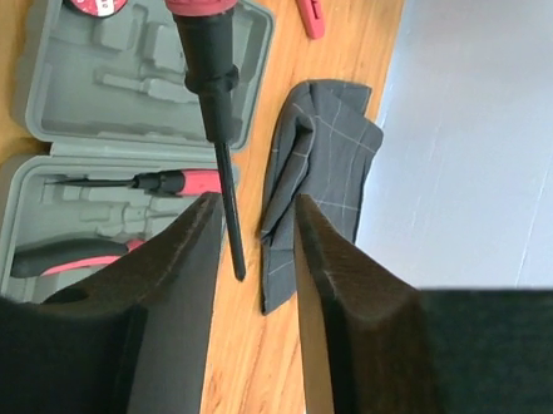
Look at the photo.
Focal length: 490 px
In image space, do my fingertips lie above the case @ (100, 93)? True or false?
false
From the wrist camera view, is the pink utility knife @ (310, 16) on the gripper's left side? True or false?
false
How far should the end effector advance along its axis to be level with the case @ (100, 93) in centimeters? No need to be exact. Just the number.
14
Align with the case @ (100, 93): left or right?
left
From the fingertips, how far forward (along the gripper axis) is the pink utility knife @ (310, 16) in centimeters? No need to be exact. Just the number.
32
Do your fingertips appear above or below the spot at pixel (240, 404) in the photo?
above
